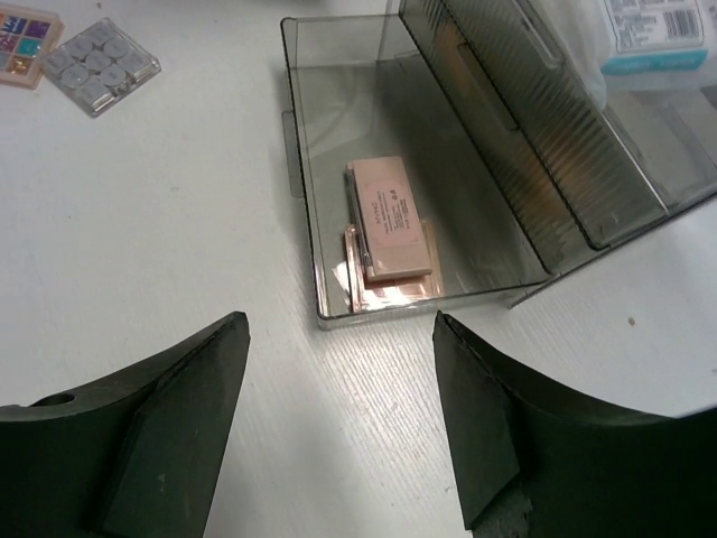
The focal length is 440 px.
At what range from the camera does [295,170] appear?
0.357 m

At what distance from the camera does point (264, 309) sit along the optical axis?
0.319 metres

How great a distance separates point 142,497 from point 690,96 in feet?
0.931

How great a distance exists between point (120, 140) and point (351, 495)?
32.1 centimetres

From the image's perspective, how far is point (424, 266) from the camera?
0.310 m

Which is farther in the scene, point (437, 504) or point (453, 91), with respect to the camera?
point (453, 91)

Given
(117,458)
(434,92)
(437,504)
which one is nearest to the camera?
(117,458)

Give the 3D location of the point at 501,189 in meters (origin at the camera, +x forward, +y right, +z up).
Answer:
(0.306, 0.100, 0.060)

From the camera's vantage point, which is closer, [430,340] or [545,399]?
[545,399]

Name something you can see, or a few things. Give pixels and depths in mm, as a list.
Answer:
- multicoloured palette [21, 44]: 363 mm
- white palette [102, 65]: 357 mm

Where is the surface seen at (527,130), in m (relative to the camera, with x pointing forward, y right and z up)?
(0.260, 0.100, 0.086)

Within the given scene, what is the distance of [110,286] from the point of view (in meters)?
0.312

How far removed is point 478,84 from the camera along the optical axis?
28.7cm

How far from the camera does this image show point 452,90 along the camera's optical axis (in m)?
0.320

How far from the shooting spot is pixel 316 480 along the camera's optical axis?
0.287 m

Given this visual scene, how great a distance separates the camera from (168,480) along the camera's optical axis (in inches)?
3.49

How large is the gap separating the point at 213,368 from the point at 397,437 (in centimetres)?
21.5

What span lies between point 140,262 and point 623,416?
324mm
